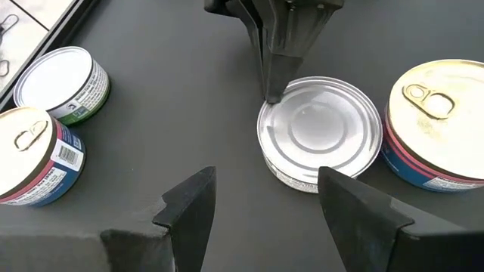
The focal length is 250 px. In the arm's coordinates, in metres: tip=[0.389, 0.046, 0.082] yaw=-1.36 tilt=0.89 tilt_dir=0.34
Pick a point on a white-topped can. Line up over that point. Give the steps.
White-topped can: at (63, 84)
Where the gripper would land: (275, 222)
Offset right in the picture: about -0.206 m
Offset up in the picture: about 0.134 m
Picture right, in the arm's axes = (cos(yaw), sin(yaw)) = (cos(-1.36), sin(-1.36)) = (0.209, -0.978)
Picture up, in the arm's axes = (-sin(yaw), cos(yaw)) = (0.978, 0.209)
Move = offset right * picture right + offset up * picture up = -0.206 * (0.209, -0.978) + 0.134 * (0.978, 0.209) = (0.088, 0.229) m
Target = tip + move = (0.389, 0.046) + (0.088, 0.229) = (0.477, 0.275) m
Length of the move = sqrt(0.088^2 + 0.229^2) = 0.245 m
Lined up already (within 0.02 m)? 0.245 >= 0.02, so no
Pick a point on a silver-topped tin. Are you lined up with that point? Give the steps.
Silver-topped tin: at (320, 129)
Where the gripper would land: (275, 222)
Offset right in the picture: about 0.036 m
Offset up in the picture: about 0.056 m
Picture right, in the arm's axes = (cos(yaw), sin(yaw)) = (cos(-1.36), sin(-1.36)) = (0.209, -0.978)
Picture up, in the arm's axes = (-sin(yaw), cos(yaw)) = (0.978, 0.209)
Move = offset right * picture right + offset up * picture up = 0.036 * (0.209, -0.978) + 0.056 * (0.978, 0.209) = (0.062, -0.024) m
Target = tip + move = (0.389, 0.046) + (0.062, -0.024) = (0.451, 0.022) m
Length of the move = sqrt(0.062^2 + (-0.024)^2) = 0.066 m
Lined up (within 0.02 m)? 0.066 >= 0.02, so no
